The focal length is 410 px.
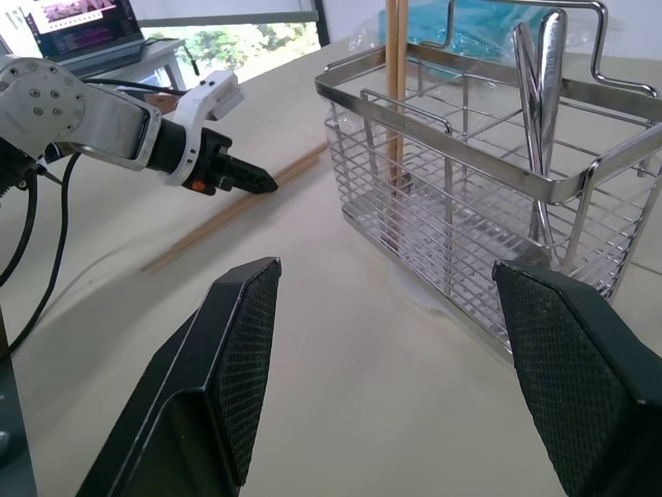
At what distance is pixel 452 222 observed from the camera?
24.2cm

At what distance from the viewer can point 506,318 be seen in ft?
0.315

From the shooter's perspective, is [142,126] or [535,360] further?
[142,126]

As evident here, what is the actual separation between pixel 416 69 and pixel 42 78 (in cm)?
26.8

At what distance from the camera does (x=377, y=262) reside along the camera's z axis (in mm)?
339

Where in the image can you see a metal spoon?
[546,93]

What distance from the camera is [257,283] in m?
0.081

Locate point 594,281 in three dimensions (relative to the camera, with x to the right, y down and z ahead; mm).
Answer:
(156, 19, 238)

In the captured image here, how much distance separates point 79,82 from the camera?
0.296 meters

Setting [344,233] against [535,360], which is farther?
[344,233]

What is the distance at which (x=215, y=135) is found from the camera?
39.4 centimetres

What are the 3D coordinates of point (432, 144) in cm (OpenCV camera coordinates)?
(5.4, -5.3, 21.1)

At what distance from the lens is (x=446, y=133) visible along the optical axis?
19.9 cm

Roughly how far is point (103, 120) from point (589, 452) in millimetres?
356

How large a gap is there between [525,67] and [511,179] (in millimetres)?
83

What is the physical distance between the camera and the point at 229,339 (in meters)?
0.065

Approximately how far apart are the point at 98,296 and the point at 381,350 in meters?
0.265

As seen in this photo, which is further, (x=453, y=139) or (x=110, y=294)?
(x=110, y=294)
